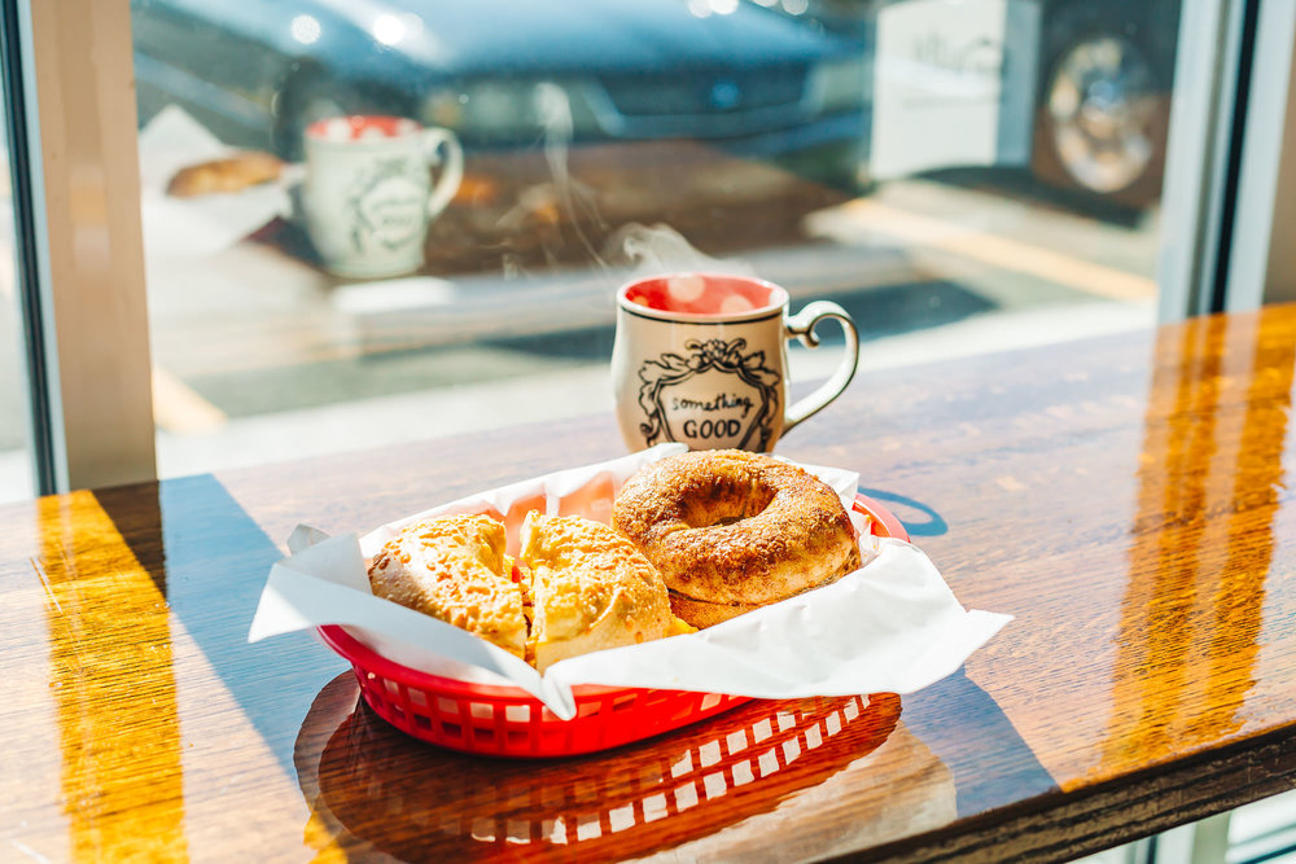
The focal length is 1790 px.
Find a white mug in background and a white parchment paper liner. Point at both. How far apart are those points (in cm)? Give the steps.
White mug in background: pixel (716, 362), depth ≈ 90.1 cm
White parchment paper liner: pixel (725, 657), depth ≈ 70.8 cm
Offset in the image plane ≈ 12.5 cm
Depth offset = 90.1 - 70.8 = 19.3 cm
Total distance = √(offset in the image plane² + depth offset²) = √(12.5² + 19.3²) = 23.0 cm
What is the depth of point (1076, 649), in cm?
78.6
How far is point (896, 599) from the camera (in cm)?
74.6
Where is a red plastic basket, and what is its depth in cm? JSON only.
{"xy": [526, 713], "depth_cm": 69.6}
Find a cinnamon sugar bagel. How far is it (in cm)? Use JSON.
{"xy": [734, 530], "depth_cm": 77.2}
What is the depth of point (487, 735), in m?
0.70
